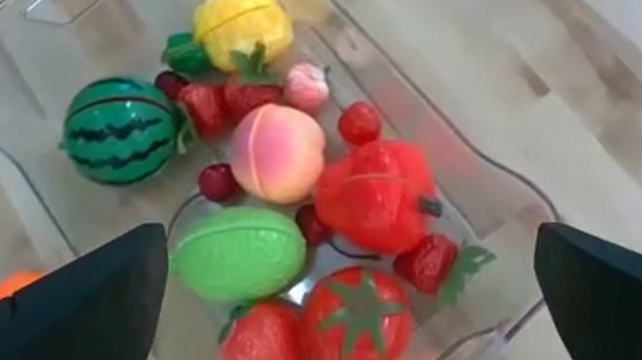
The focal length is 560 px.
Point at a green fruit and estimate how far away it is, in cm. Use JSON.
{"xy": [236, 253], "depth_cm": 27.9}
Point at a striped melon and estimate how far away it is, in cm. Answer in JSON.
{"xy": [118, 131], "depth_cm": 29.4}
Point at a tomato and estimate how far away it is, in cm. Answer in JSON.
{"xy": [355, 321], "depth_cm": 26.2}
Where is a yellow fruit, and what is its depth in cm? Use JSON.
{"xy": [242, 24], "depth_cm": 30.9}
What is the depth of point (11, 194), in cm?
35.1
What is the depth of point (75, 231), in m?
0.340
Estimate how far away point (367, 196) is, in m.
0.271
